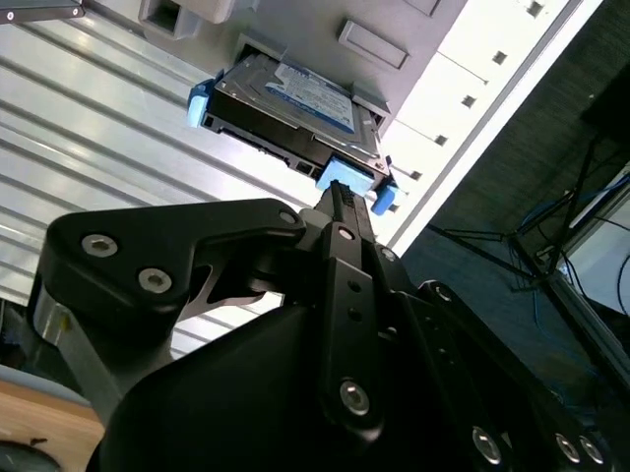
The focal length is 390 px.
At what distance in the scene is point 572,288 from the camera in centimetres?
104.8

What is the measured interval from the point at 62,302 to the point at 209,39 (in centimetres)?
29.4

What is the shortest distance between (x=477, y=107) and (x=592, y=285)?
125.9cm

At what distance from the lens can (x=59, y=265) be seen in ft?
0.233

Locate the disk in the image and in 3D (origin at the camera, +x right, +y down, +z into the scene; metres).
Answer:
[295, 103], at (-0.010, -0.074, 0.224)

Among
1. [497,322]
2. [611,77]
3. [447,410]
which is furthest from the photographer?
[497,322]

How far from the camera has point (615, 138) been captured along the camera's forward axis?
43.86 inches

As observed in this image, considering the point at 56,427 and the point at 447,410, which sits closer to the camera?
the point at 447,410

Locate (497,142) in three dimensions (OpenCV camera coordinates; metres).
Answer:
(0.551, -0.273, 1.163)

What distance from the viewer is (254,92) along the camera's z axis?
20.5 centimetres

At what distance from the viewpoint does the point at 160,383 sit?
61 millimetres

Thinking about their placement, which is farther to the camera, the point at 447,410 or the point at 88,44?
the point at 88,44

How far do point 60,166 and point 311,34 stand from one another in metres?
0.277

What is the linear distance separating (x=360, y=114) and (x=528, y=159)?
1.114m

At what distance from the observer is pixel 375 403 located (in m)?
0.067

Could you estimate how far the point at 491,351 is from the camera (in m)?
0.099

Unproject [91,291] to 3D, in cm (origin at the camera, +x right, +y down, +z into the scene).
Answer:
(-4.1, 1.1, 7.1)

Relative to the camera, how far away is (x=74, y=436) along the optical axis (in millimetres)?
849
